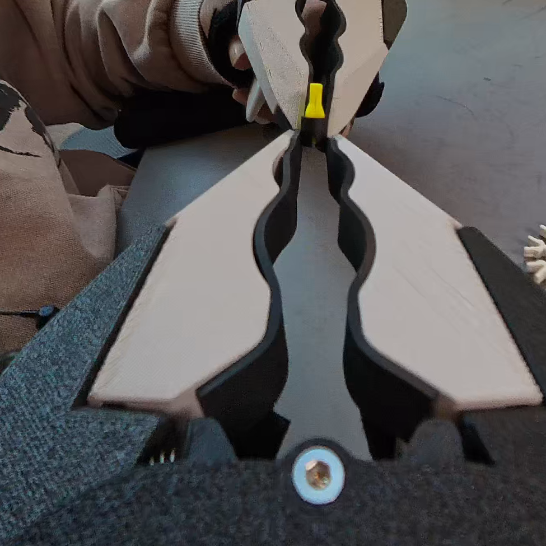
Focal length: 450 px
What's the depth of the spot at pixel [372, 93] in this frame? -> 25.3 cm.
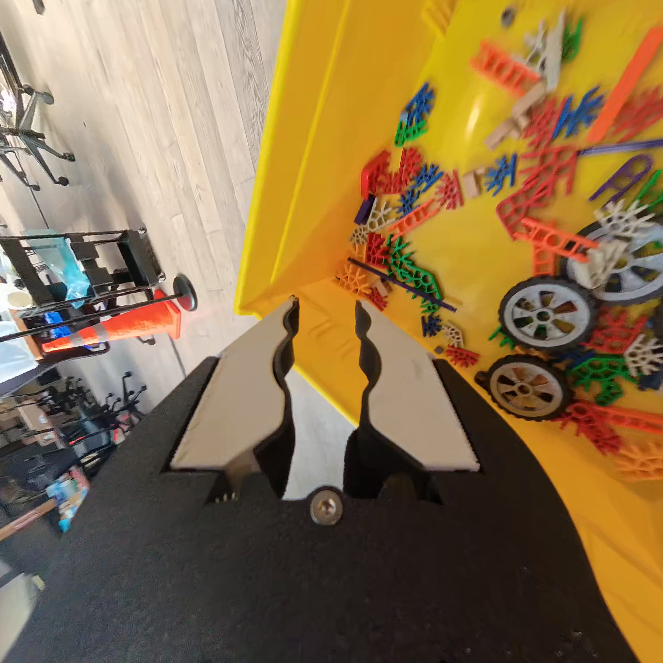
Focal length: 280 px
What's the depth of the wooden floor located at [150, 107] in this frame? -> 139.6 cm.
